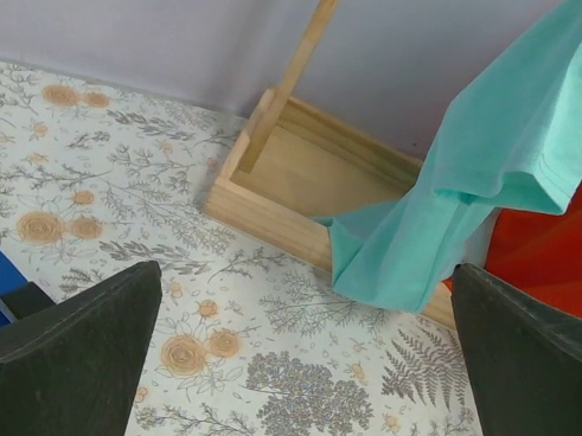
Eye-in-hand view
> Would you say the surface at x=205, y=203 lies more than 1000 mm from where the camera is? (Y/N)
N
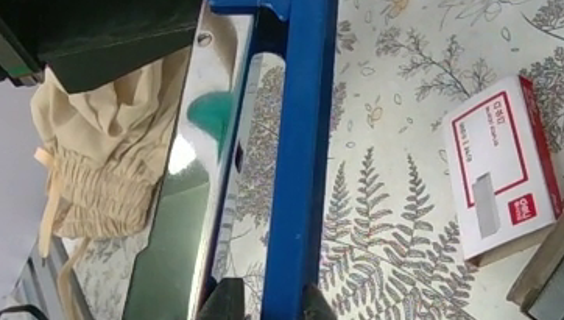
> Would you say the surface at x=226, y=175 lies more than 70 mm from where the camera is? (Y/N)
Y
